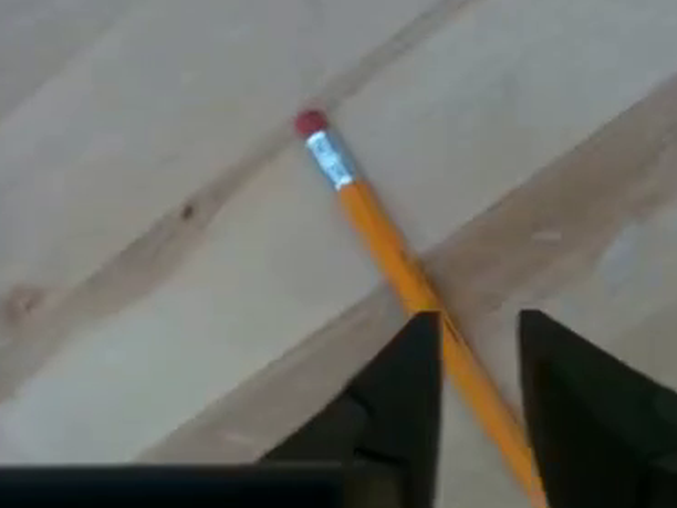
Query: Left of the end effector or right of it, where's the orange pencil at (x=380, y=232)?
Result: left
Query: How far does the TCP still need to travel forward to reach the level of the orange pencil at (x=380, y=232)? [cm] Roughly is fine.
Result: approximately 4 centimetres
